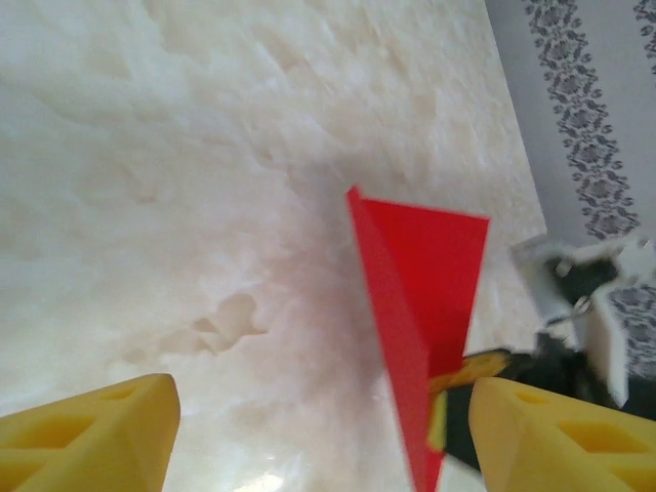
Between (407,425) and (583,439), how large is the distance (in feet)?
0.580

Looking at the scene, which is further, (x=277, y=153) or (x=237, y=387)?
(x=277, y=153)

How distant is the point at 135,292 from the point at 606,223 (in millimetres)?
720

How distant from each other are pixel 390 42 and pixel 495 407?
408 mm

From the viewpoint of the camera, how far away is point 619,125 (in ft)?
2.045

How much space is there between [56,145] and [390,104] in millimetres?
290

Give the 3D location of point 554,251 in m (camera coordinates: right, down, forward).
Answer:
(0.109, 0.001, 0.187)

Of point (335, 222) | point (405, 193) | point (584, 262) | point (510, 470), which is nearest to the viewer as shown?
point (510, 470)

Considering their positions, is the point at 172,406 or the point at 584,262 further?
the point at 584,262

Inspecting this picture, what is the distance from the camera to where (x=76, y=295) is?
0.564 feet

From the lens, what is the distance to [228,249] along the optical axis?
8.99 inches

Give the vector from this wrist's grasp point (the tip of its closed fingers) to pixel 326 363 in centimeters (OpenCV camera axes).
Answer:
(0.3, 4.0, 16.8)

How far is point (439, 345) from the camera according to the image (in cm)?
22.8

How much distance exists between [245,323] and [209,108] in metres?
0.129

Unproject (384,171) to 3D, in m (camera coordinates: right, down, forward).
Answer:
(0.056, -0.068, 0.353)

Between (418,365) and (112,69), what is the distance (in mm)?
218

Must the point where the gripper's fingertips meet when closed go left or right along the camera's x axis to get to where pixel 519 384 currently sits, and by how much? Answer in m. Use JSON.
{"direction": "right", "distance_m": 0.041}

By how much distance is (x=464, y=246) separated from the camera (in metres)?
0.221

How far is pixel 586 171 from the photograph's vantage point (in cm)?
65.9

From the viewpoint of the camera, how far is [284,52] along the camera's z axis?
295mm

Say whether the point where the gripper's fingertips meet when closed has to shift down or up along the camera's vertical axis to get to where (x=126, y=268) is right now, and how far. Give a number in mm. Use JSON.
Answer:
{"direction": "up", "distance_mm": 26}

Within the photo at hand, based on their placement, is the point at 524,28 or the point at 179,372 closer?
the point at 179,372

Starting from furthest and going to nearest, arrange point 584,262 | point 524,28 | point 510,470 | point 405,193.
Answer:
point 524,28
point 405,193
point 584,262
point 510,470

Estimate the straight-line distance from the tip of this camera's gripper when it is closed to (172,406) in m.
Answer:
0.035

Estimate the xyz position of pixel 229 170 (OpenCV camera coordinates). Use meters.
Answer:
(-0.055, -0.047, 0.240)

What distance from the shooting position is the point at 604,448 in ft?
0.233

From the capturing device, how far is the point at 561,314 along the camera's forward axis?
0.187 m
